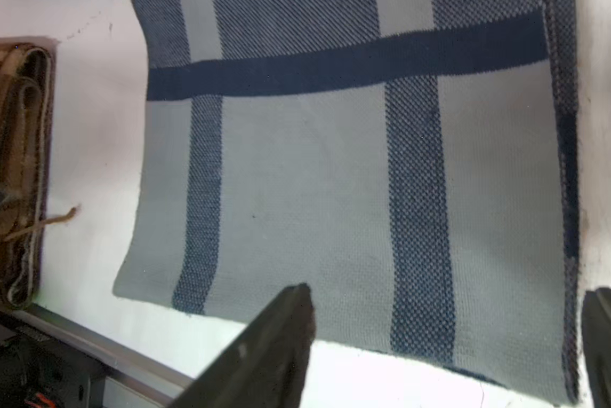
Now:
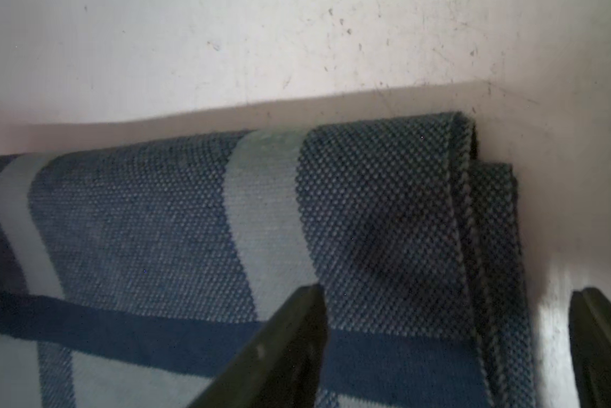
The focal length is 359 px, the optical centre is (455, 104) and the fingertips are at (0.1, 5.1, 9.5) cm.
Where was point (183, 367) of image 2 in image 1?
[314, 87]
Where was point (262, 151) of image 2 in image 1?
out of view
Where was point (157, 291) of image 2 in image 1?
[302, 32]
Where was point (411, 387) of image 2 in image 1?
[491, 56]
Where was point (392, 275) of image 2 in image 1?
out of view
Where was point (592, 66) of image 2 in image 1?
out of view
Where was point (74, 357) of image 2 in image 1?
[224, 100]
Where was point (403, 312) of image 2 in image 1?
[491, 4]
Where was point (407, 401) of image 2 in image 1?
[488, 66]
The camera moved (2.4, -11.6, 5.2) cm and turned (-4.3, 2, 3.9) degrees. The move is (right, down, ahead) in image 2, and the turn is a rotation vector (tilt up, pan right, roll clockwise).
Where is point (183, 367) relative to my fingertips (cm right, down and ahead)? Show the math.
Match in image 1: (314, 87)
Lens distortion: small
Corrected for the turn = (314, 87) rotated by (4.3, -2, -3.9) degrees = (297, 70)
Disparity in y = 70 - 367 = -297 px
Pixels from centre = 70 - 104 = -34 px
Depth = (focal length · move down - pixels from centre · move ahead) / disparity = (359 · (-11.6) - (-34) · 5.2) / (-297) = (-4164.4 - (-176.8)) / (-297) = -3987.6 / (-297) = 13.4 cm
Right of the camera ≈ -10.2 cm
Down from the camera ≈ 9.2 cm
From the fingertips = (right, down, depth) - fingertips = (-10.2, 9.2, 13.4) - (0.1, 5.1, 9.5) = (-10.3, 4.1, 3.9) cm
Between the fingers? no
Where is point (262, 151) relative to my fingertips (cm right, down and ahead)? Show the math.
Match in image 1: out of view, so can't triangulate
Depth by eye ≈ 13.2 cm
Right of the camera = (x - centre x) · depth / focal length = (262 - 455) · 13.2 / 359 = -7.1 cm
Down from the camera = (y - centre y) · depth / focal length = (151 - 104) · 13.2 / 359 = 1.7 cm
From the fingertips = (right, down, depth) - fingertips = (-7.1, 1.7, 13.2) - (0.1, 5.1, 9.5) = (-7.2, -3.4, 3.7) cm
Between the fingers? no
